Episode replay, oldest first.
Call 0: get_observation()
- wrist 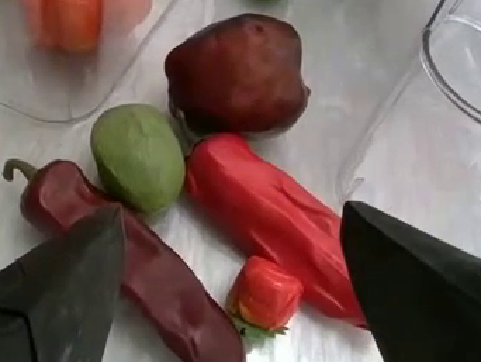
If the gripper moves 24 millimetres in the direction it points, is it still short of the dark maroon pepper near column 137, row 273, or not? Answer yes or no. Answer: yes
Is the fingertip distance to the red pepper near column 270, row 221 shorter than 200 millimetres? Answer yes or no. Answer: yes
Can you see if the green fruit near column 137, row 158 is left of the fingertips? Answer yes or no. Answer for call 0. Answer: yes
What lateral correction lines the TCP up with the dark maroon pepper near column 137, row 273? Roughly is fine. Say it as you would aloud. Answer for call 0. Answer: left by thirty-two millimetres
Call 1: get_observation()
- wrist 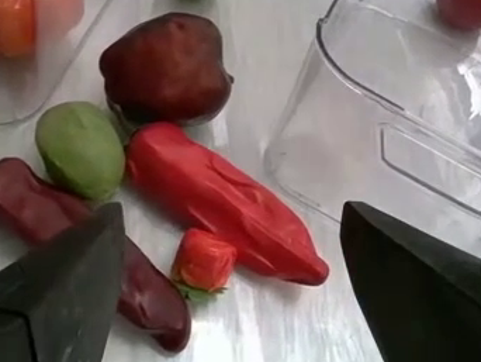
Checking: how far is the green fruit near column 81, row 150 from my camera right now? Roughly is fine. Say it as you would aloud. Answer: two hundred twenty-seven millimetres
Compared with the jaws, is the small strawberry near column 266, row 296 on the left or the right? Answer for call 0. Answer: right
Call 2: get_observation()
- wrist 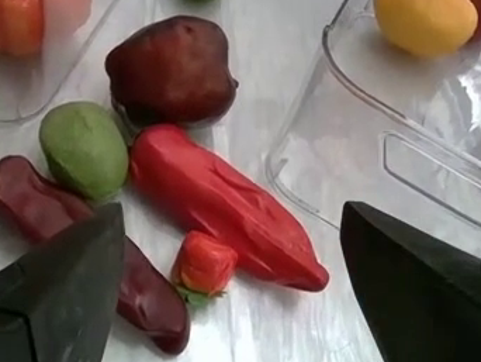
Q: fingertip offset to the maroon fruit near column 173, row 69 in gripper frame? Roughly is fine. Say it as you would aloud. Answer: left by twenty millimetres, up by seven millimetres, forward by one hundred fifty millimetres
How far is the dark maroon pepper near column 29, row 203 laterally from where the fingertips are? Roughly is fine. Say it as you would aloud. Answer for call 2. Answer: left by eighty-six millimetres
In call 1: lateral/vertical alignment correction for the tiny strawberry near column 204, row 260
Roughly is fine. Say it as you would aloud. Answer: left by four millimetres, down by seventy-four millimetres
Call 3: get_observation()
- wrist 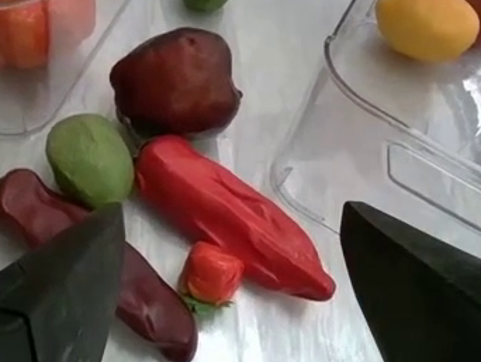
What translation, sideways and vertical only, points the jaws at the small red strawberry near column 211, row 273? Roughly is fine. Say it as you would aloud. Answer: left by one millimetre, down by eighty-one millimetres
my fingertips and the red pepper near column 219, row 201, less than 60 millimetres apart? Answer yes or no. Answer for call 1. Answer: no
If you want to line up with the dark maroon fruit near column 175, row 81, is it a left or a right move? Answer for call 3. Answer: left
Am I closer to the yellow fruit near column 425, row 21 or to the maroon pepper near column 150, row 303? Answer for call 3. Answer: the maroon pepper
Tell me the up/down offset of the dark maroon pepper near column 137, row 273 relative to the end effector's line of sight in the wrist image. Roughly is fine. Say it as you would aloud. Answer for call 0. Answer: down by fifty-six millimetres
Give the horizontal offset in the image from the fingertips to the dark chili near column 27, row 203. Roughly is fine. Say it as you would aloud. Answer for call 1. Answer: left by eighty-seven millimetres
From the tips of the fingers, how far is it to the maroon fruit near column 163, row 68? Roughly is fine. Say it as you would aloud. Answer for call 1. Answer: one hundred fifty-one millimetres
